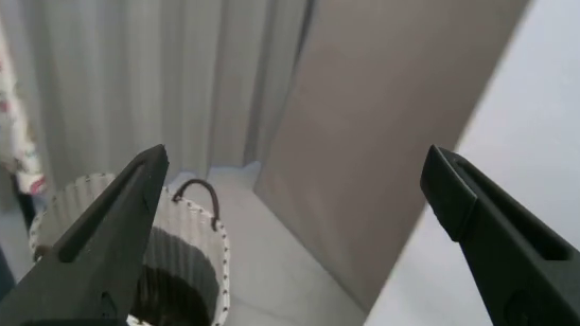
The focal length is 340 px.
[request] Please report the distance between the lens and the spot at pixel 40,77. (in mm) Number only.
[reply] 1046
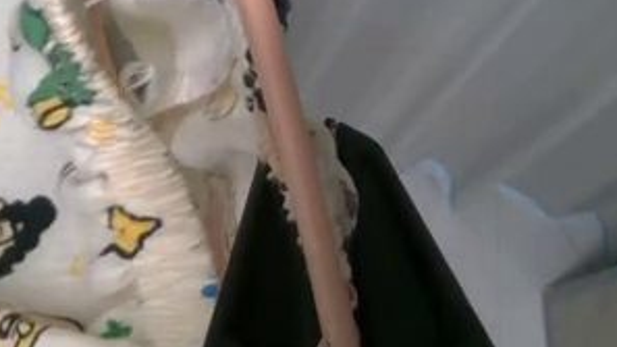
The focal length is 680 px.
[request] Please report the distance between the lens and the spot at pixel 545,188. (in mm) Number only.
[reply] 1439
